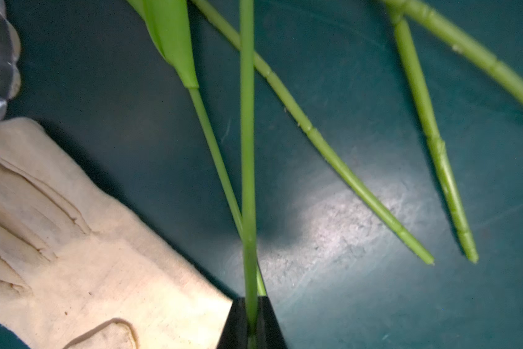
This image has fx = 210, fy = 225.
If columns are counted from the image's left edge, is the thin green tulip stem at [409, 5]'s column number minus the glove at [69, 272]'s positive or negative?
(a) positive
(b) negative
a
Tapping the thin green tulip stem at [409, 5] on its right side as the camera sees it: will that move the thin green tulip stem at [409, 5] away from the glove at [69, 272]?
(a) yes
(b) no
b
